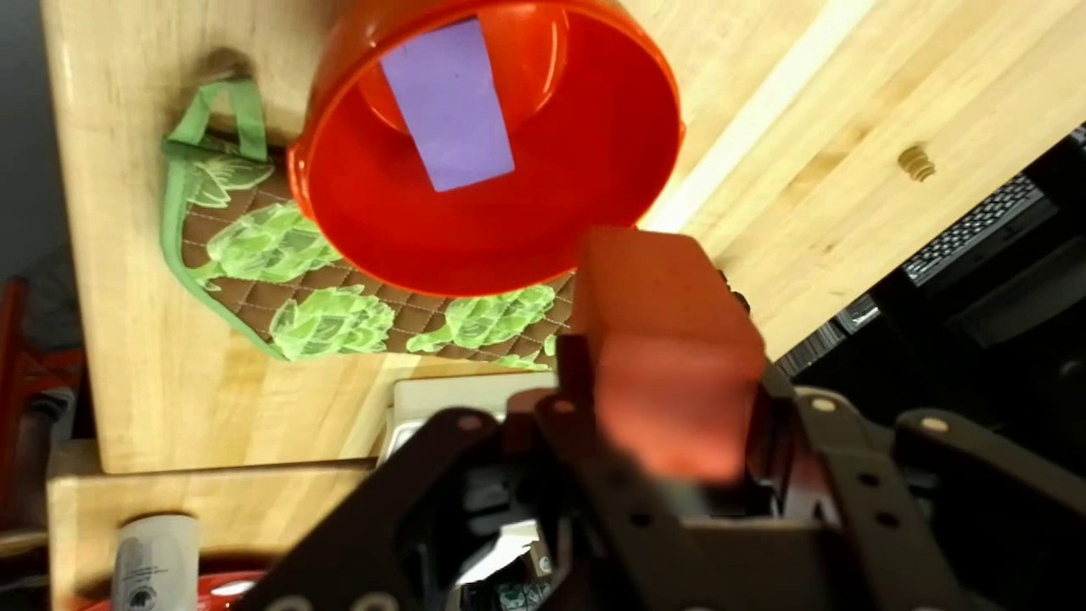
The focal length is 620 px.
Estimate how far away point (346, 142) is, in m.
0.24
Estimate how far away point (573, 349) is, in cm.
15.3
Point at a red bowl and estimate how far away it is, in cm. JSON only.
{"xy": [586, 177], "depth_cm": 26.6}
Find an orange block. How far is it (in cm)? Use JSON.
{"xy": [671, 331], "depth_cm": 14.4}
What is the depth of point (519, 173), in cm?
27.9
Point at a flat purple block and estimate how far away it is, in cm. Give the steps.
Position in the image: (450, 105)
Opposite edges: (404, 122), (496, 93)
Apparent size = sqrt((496 - 404)**2 + (122 - 93)**2) = 96 px
Real size ~ 3.7 cm
Distance = focal length * real size / apparent size = 620 * 3.7 / 96 = 23.9 cm
